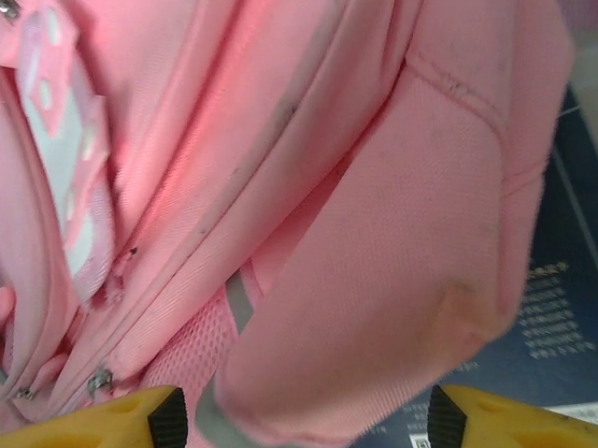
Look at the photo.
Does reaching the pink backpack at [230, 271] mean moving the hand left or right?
left

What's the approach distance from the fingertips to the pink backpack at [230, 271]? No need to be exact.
5 cm

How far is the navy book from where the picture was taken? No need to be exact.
12 cm

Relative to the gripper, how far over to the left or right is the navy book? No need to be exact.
right: 7 cm

